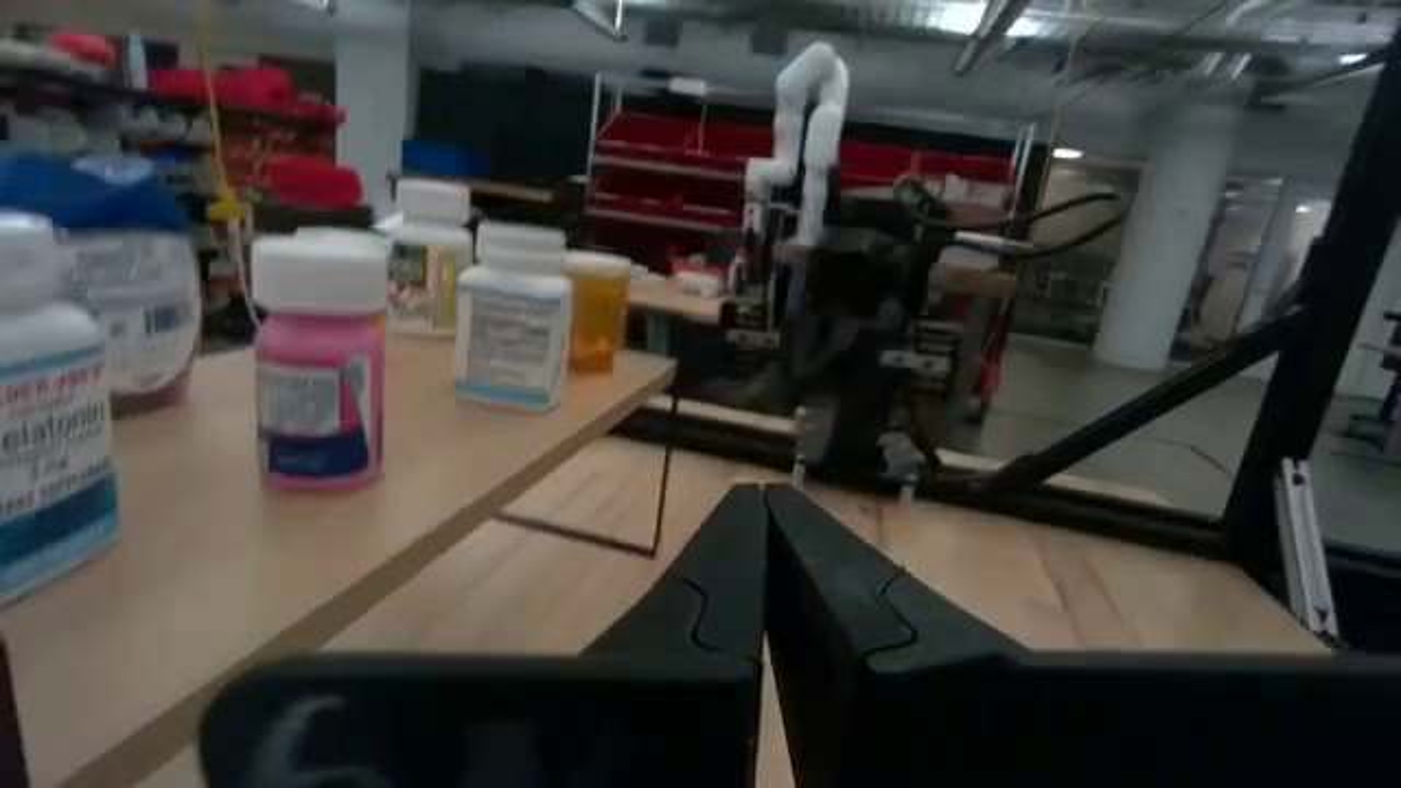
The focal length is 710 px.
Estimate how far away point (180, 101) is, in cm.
345.4
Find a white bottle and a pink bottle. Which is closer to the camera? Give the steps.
White bottle: at (55, 412), depth: about 15.7 cm
Pink bottle: at (318, 274), depth: about 20.9 cm
Compare the depths: 15.7 < 20.9
Closer to the camera: white bottle
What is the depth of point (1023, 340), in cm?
500.1
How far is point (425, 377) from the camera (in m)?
0.362
